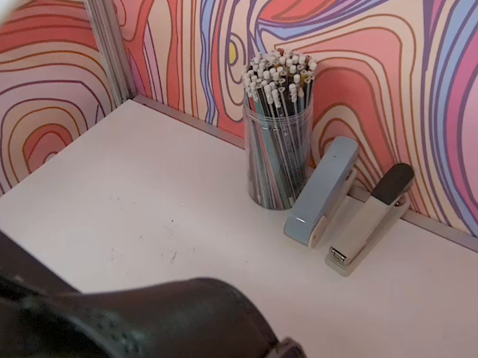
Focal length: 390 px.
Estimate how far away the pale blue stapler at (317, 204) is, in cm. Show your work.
Physical size ≈ 15.3 cm
Endpoints: (296, 241), (355, 140)
Size in the image = sqrt((355 - 296)^2 + (241 - 140)^2) = 117 px
Distance from the camera = focal length * physical size / size in the image = 390 * 15.3 / 117 = 51.0 cm
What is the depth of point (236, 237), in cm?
52.6
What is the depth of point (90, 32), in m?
0.711
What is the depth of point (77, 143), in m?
0.692
